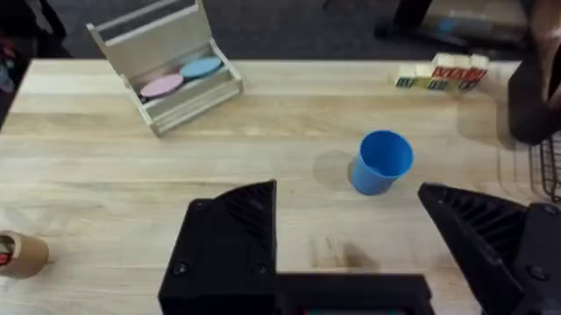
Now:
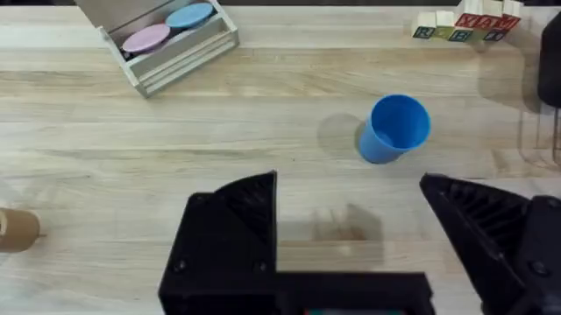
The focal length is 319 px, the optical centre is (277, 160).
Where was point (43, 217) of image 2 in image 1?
[52, 244]
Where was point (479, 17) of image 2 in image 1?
[452, 70]
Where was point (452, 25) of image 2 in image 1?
[429, 76]
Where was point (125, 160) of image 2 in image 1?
[135, 192]
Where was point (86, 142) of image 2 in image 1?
[100, 175]
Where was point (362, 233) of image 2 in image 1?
[357, 260]
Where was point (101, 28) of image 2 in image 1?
[122, 75]
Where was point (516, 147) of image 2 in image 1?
[497, 180]
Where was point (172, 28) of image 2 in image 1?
[185, 77]
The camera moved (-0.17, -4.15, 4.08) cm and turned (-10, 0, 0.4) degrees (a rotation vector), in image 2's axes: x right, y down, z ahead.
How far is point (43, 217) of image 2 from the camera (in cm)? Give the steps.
Same point in image 1: (52, 244)
Lens distortion: small
Corrected for the turn = (52, 244) rotated by (10, 0, -0.4) degrees = (59, 188)
Disparity in y = 188 - 217 = -29 px
Pixels from centre = 188 - 160 = 28 px
Depth = (focal length * move down - pixels from centre * move ahead) / disparity = (319 * (-4.15) - 28 * 4.08) / (-29) = (-1323.85 - 114.24) / (-29) = -1438.09 / (-29) = 49.6 cm
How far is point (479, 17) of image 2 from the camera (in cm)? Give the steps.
Same point in image 1: (452, 70)
Lens distortion: small
Corrected for the turn = (452, 70) rotated by (10, 0, -0.4) degrees = (463, 5)
Disparity in x = 463 - 479 = -16 px
Pixels from centre = 463 - 277 = 186 px
Depth = (focal length * move right - pixels from centre * move ahead) / disparity = (319 * (-0.17) - 186 * 4.08) / (-16) = (-54.23 - 758.88) / (-16) = -813.11 / (-16) = 50.8 cm
